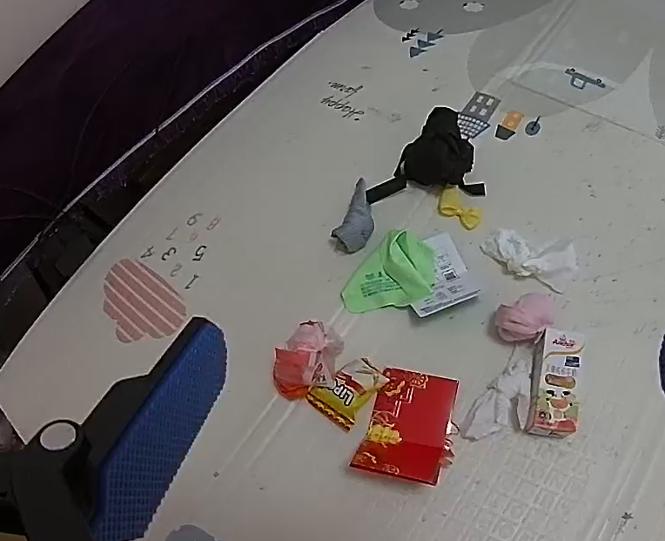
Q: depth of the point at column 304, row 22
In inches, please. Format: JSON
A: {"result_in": 37.7}
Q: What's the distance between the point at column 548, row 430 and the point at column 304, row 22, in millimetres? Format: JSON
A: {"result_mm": 833}
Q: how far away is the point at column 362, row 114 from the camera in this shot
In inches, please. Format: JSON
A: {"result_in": 32.7}
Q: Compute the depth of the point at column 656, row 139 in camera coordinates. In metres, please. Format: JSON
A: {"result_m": 0.710}
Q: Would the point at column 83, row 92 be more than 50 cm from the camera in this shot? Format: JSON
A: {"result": true}
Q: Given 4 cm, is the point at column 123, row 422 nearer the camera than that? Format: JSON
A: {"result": false}
